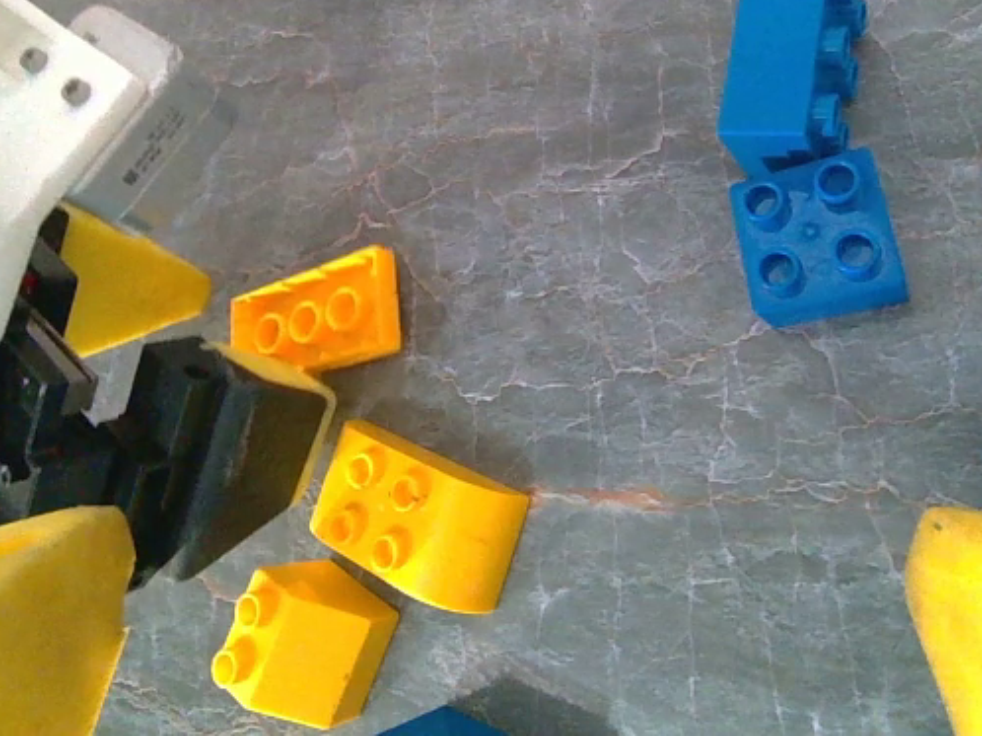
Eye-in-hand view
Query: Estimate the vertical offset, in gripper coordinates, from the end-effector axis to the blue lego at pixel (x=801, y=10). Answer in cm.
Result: 4.7cm up
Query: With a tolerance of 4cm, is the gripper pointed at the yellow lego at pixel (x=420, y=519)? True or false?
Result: False
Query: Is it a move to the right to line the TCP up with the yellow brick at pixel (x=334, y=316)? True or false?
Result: False
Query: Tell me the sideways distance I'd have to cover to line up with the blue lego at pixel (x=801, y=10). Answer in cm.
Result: 6.2cm to the right
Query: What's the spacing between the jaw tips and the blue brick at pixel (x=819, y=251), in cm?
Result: 10.4cm
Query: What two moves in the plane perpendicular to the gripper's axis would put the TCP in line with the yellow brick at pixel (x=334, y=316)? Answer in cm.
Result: 5.7cm to the left, 4.8cm down
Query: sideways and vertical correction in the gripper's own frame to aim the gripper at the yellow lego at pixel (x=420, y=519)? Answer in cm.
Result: 2.6cm to the left, 7.6cm down
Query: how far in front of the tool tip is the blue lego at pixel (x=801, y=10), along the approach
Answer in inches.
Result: 4.2in
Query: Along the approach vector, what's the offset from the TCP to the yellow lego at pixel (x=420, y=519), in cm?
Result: 8.0cm
